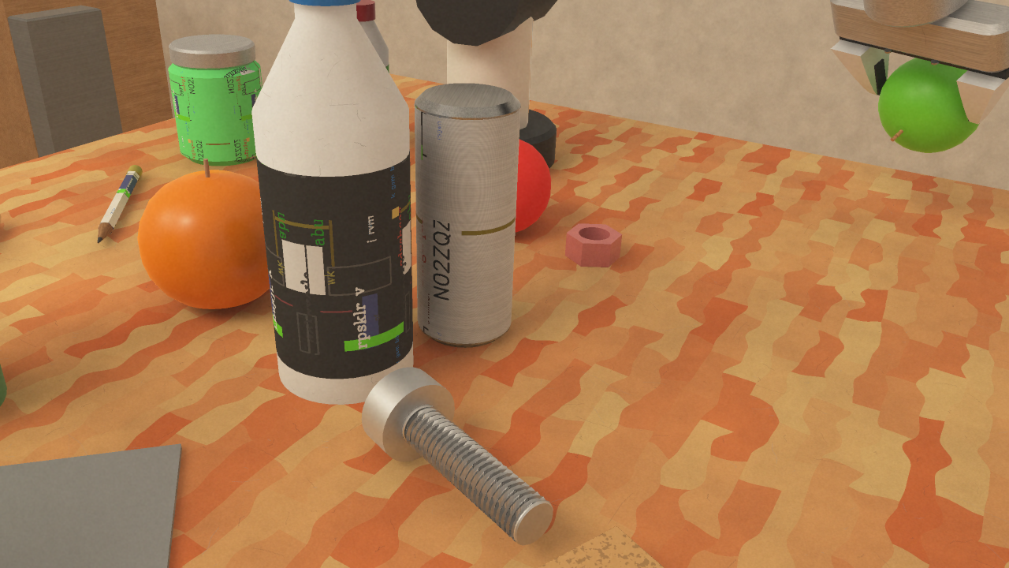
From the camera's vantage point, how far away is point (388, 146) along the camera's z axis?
1.221ft

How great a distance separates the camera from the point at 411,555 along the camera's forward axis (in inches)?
13.09

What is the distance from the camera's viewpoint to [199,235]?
451mm

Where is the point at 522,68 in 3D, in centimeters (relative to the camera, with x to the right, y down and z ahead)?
(1.4, -17.2, 68.3)

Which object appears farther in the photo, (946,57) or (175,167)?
(175,167)

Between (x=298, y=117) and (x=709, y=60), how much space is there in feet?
7.847

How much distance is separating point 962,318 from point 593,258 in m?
0.226

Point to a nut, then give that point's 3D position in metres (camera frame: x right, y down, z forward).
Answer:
(593, 245), at (0.058, -0.025, 0.555)

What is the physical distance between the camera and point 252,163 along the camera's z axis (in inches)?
28.10

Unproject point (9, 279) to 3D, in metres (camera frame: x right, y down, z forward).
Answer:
(-0.301, -0.003, 0.520)

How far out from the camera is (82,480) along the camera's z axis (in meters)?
0.360

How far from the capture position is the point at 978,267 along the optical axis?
22.93 inches

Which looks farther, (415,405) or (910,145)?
(910,145)

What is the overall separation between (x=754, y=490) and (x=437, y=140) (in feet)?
0.712

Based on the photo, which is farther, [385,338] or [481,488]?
[385,338]

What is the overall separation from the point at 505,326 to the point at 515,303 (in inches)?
1.73

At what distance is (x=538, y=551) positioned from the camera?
33.7 centimetres

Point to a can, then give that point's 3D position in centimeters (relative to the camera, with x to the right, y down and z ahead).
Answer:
(466, 211), at (-1.9, -3.6, 42.7)

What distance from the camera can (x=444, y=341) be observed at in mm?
465
